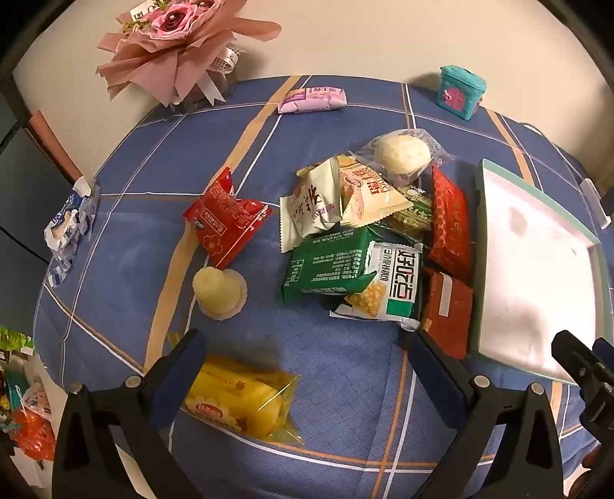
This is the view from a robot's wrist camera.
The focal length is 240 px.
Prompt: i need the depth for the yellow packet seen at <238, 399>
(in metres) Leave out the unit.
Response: 0.127

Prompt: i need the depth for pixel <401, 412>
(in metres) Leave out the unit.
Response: 0.147

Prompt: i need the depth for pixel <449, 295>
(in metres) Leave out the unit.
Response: 0.159

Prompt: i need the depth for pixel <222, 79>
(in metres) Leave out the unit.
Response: 0.342

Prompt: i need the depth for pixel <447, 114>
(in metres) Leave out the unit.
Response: 0.303

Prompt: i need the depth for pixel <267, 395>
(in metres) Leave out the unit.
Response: 0.130

